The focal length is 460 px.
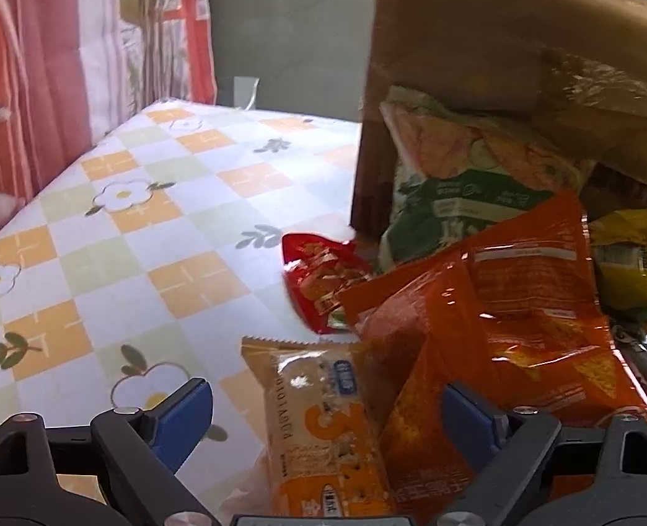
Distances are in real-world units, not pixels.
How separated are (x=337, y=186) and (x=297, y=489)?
31.8 cm

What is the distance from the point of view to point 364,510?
0.150 meters

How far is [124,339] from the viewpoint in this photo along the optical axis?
265 millimetres

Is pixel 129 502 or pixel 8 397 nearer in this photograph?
pixel 129 502

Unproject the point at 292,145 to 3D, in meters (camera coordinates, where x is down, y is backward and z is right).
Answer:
(-0.129, -0.499, -0.034)

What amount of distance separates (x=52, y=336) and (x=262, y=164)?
27.0cm

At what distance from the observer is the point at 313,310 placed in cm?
29.4

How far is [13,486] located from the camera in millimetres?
59

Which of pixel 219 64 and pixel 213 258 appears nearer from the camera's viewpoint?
pixel 213 258

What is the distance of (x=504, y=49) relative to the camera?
0.252 meters

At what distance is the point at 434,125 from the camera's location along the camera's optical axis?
25.8cm

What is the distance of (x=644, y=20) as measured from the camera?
8.21 inches

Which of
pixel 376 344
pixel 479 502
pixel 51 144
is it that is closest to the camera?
pixel 479 502

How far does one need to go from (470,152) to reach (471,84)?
0.202 feet

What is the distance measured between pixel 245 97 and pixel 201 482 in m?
1.081

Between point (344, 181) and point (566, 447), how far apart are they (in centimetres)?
37.8

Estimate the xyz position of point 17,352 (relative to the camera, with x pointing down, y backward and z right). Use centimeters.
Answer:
(5.4, -24.6, -19.4)

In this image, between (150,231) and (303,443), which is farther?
(150,231)

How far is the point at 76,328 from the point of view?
0.267 meters

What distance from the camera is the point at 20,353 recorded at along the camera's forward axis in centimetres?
24.6

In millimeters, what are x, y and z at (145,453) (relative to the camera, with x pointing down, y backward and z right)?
(36, -79, -34)

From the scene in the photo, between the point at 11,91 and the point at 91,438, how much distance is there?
430 millimetres

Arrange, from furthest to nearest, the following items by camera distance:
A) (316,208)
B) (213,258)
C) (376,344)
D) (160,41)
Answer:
(160,41)
(316,208)
(213,258)
(376,344)
